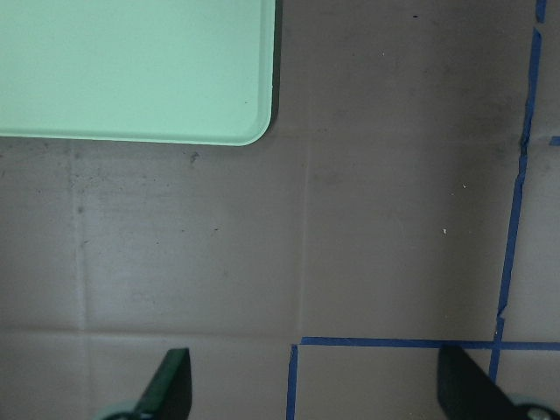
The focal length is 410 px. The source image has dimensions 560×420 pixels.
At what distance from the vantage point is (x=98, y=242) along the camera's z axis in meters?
0.451

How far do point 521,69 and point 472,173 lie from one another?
11.7cm

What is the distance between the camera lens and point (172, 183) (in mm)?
440

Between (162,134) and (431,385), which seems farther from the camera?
(431,385)

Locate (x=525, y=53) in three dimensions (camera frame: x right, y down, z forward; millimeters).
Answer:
(252, -163, 418)

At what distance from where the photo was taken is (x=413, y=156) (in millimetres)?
437

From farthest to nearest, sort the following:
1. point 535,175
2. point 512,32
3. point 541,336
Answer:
point 541,336
point 535,175
point 512,32

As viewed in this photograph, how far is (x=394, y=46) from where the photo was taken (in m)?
0.416

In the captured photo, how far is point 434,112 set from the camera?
0.429 metres

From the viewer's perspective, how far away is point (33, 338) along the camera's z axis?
0.471 m

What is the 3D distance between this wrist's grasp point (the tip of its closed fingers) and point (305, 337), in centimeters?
32.8

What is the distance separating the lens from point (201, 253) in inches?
17.90

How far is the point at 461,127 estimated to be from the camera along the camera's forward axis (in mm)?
432

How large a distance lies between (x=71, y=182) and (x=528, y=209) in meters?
0.502

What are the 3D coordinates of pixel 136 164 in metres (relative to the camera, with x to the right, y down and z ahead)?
(-0.156, -0.050, 0.435)

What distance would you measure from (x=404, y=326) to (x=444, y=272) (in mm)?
78

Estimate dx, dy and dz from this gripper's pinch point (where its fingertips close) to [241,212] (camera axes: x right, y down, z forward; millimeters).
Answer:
(-55, -57, 286)

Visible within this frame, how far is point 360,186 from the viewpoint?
0.443 meters

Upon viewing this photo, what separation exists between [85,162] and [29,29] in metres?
0.141

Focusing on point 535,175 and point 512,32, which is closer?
point 512,32

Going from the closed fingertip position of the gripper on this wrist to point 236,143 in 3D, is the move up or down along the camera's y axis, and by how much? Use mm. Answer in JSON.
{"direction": "up", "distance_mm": 130}

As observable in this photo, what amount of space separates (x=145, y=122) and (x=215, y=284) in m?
0.193

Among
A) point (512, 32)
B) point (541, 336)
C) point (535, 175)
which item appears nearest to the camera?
point (512, 32)

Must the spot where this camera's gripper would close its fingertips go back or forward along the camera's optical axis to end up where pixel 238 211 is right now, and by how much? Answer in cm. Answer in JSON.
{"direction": "forward", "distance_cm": 28.6}

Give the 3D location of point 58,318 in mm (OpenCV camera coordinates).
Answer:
(-257, 123, 467)

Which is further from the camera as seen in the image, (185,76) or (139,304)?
(139,304)

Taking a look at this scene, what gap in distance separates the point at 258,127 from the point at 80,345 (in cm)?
32.7
